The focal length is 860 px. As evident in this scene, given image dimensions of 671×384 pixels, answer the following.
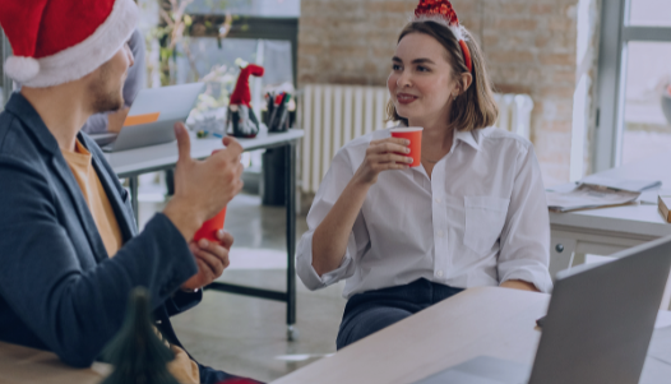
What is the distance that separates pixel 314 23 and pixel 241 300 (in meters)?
1.96

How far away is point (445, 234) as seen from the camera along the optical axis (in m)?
1.95

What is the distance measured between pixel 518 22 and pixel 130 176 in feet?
8.37

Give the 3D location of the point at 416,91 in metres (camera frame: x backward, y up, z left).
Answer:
(-2.05, 0.24, -0.19)

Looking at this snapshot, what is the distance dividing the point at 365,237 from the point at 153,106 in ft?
3.95

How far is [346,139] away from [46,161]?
372 centimetres

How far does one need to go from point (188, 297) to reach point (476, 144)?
2.71ft

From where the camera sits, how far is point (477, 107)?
6.88 feet

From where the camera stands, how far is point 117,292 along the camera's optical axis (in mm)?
1154

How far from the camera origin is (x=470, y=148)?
6.76 ft

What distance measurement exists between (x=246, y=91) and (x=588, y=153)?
2.29 metres

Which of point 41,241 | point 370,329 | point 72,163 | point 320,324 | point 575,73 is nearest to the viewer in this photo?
point 41,241

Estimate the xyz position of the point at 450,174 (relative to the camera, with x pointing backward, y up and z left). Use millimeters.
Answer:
(-2025, 42, -270)

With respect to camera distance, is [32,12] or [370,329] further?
[370,329]

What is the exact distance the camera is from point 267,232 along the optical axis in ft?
16.2

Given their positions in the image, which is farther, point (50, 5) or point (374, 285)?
point (374, 285)

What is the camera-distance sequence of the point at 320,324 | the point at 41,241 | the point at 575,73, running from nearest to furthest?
the point at 41,241, the point at 320,324, the point at 575,73

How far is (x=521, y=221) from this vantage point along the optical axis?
78.0 inches

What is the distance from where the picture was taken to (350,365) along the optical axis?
128cm

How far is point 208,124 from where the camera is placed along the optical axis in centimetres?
338

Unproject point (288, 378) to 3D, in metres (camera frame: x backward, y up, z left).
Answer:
(-1.24, -0.27, 0.07)

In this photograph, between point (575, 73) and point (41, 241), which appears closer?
point (41, 241)

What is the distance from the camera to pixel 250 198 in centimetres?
578
